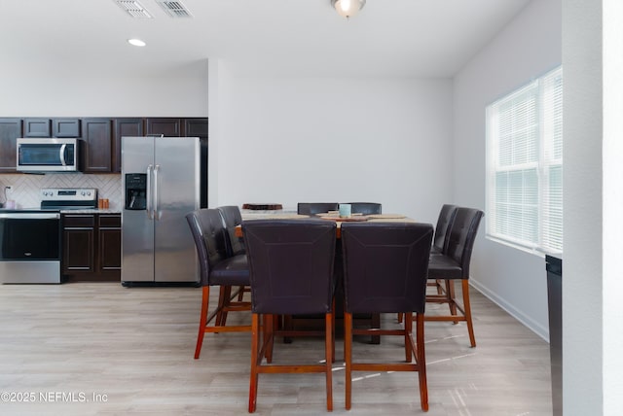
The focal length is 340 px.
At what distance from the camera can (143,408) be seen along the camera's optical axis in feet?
5.84

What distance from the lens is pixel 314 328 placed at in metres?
2.77

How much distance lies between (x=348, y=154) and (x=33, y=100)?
4329 mm

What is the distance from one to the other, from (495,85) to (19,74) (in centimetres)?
593

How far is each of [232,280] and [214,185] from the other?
7.13ft

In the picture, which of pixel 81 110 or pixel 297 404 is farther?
pixel 81 110

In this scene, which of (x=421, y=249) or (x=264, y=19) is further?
(x=264, y=19)

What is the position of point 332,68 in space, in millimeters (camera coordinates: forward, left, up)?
(4336, -266, 1773)

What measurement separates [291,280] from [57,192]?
4.41 metres

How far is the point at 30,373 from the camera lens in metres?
2.14

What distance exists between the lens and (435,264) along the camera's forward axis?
244cm

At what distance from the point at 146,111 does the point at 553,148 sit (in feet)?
15.4

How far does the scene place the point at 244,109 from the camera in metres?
4.69

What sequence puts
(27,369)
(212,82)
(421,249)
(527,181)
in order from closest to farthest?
(421,249) < (27,369) < (527,181) < (212,82)

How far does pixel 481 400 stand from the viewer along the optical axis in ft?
6.01

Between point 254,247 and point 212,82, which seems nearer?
point 254,247

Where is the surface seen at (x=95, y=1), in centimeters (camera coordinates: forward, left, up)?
(287, 181, 174)

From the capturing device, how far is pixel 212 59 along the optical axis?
4.09m

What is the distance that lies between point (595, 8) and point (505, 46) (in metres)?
2.89

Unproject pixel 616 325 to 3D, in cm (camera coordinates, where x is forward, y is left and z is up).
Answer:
(82, -73, -28)

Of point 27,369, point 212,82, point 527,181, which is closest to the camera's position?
point 27,369

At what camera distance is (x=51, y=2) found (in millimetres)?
2885

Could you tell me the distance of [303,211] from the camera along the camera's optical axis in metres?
3.60
